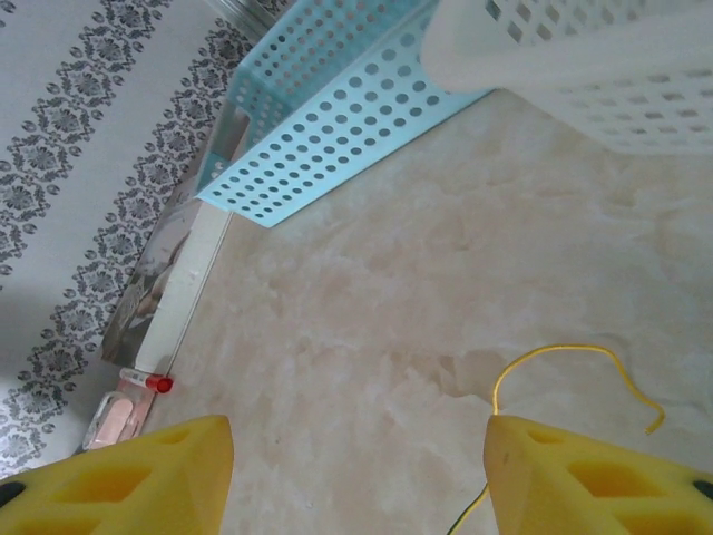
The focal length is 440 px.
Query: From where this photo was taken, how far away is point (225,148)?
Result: 45.5 centimeters
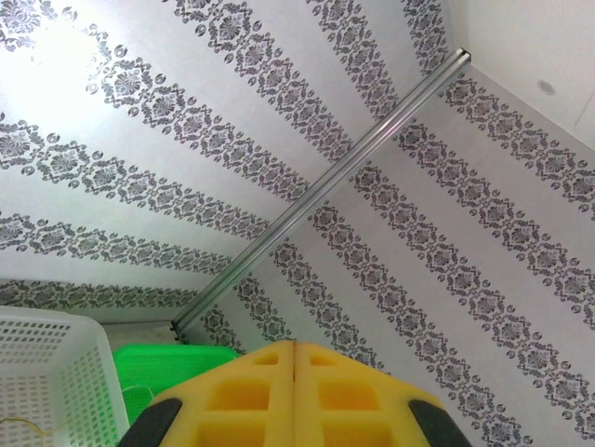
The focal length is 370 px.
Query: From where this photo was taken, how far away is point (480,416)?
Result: 66.8 centimeters
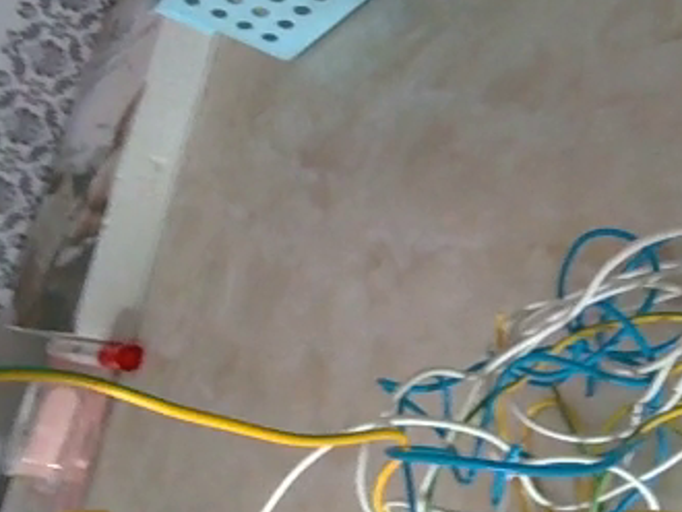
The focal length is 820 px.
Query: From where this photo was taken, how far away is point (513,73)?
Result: 30.5 centimeters
